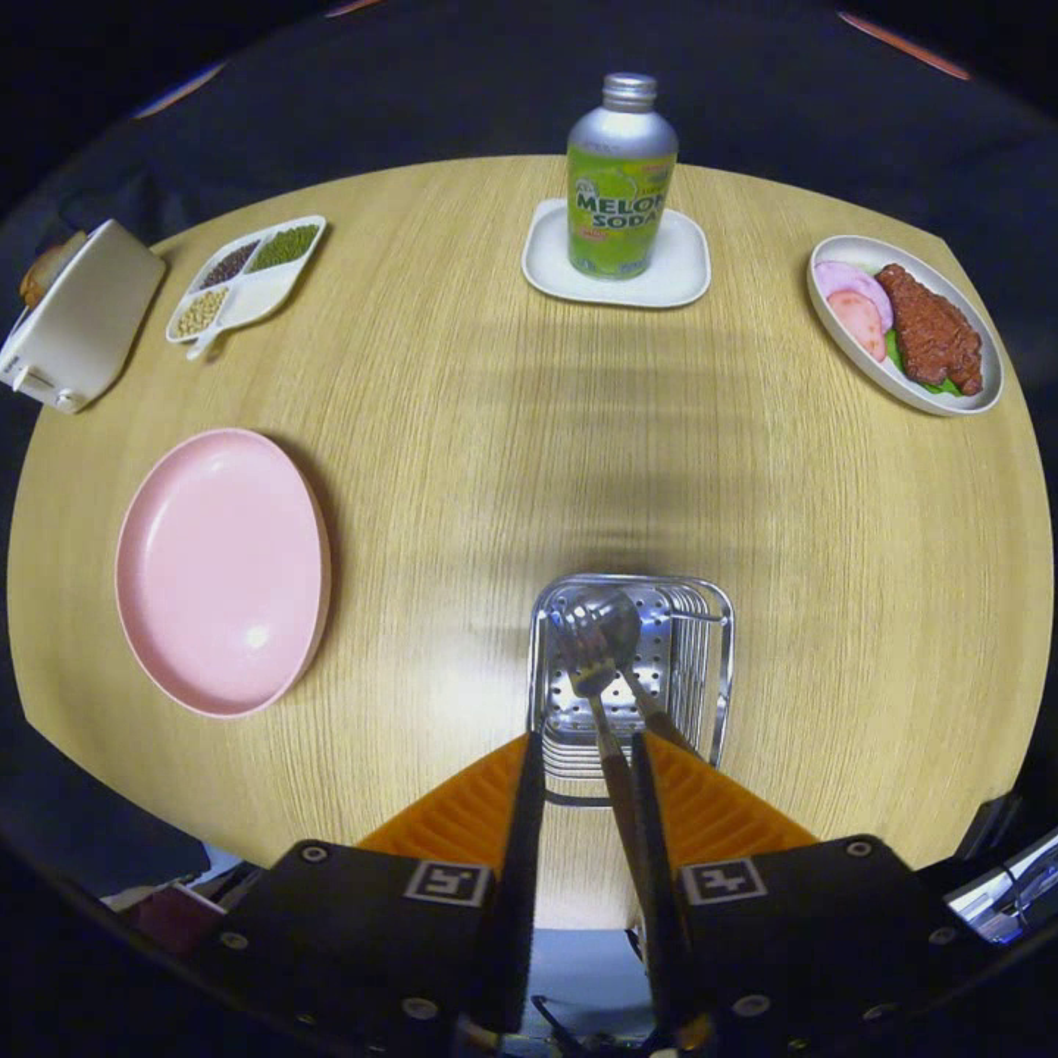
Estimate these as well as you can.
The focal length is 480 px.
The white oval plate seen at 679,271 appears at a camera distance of 28.6 cm.
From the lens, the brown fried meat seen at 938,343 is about 25.4 cm away.
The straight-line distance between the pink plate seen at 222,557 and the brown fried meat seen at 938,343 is 53.3 cm.
